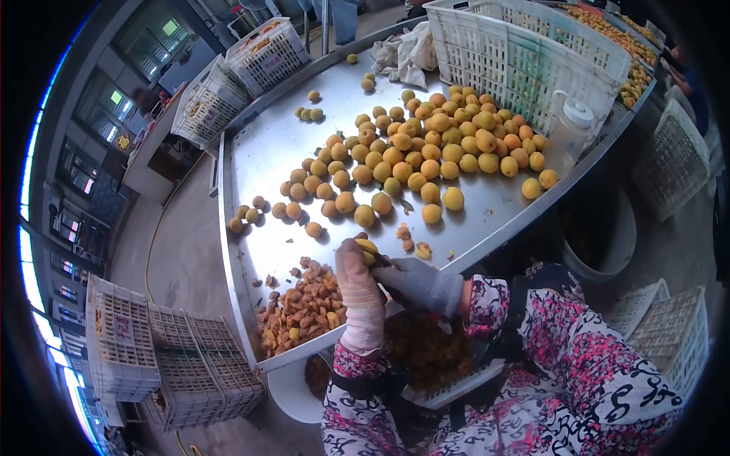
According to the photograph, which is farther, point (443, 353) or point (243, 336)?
point (443, 353)

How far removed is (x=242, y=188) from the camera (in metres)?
0.685

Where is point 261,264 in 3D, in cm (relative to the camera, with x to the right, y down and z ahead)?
(-30.4, 9.3, 55.4)

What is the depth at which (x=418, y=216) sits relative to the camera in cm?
48.6

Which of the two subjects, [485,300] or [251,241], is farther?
[251,241]

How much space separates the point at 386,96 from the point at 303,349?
2.364 feet

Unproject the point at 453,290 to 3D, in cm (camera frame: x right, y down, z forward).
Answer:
(9.0, 7.3, 26.0)

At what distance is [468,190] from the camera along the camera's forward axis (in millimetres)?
475

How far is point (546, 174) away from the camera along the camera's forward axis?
0.379 meters

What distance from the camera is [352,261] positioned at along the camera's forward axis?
11.32 inches

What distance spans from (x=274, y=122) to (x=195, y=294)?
113.2 cm

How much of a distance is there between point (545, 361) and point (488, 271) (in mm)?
370

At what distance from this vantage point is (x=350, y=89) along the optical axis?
0.725 m

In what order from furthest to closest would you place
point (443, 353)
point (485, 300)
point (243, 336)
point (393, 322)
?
1. point (393, 322)
2. point (443, 353)
3. point (243, 336)
4. point (485, 300)

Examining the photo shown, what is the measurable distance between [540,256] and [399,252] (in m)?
0.432

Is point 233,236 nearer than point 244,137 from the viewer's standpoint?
Yes

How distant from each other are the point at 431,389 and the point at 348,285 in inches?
19.29

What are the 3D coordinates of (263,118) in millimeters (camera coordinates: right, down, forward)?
(-482, -471, 822)

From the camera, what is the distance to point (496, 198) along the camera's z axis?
439 millimetres

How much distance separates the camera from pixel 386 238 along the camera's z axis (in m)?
0.494

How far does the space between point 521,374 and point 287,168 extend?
2.519 feet

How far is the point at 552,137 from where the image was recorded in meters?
0.358

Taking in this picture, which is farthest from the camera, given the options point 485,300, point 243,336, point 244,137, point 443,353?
point 244,137
